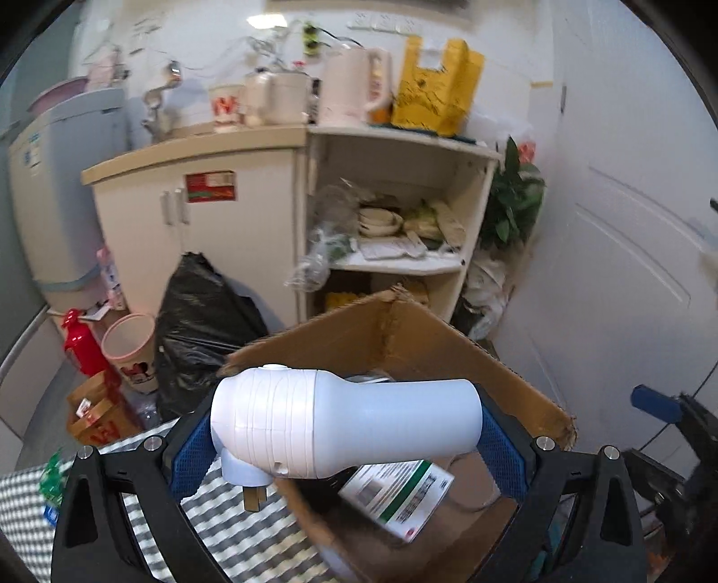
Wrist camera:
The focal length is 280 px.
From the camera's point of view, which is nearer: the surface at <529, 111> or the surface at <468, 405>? the surface at <468, 405>
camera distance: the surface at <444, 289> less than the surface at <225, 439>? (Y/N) N
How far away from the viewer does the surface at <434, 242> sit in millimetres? 822 mm
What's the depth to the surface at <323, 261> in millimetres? 662 mm
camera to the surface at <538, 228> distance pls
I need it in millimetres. 823 mm
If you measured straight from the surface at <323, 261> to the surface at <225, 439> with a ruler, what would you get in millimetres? 604 mm
